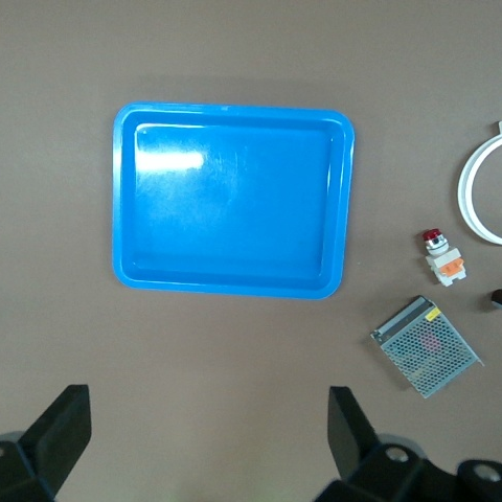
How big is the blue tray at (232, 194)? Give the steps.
Physical size: about 33.3 cm
Opposite edges: (113, 192), (348, 206)
Apparent size = sqrt((348 - 113)^2 + (206 - 192)^2) = 235 px
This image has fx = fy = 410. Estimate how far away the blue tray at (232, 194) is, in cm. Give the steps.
Depth = focal length * physical size / apparent size = 410 * 33.3 / 235 = 58.1 cm
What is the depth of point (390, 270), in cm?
60.9
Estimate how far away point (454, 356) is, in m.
0.59
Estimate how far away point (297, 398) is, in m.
0.65
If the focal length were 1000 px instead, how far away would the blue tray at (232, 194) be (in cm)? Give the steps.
Depth = focal length * physical size / apparent size = 1000 * 33.3 / 235 = 141.7 cm
